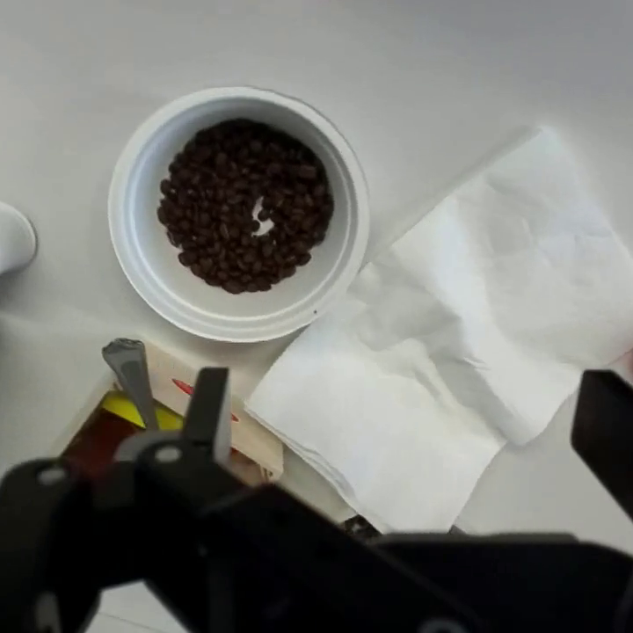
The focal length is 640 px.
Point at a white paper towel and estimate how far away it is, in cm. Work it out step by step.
Location: (503, 301)
Edge pixels: (324, 475), (601, 213)
Size in the image = sqrt((601 - 324)^2 + (475 - 213)^2) = 381 px
True size ≈ 25.8 cm
Distance = focal length * true size / size in the image = 640 * 25.8 / 381 = 43.3 cm
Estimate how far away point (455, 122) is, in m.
0.415
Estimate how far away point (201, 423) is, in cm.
12.5
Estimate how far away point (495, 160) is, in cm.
42.1
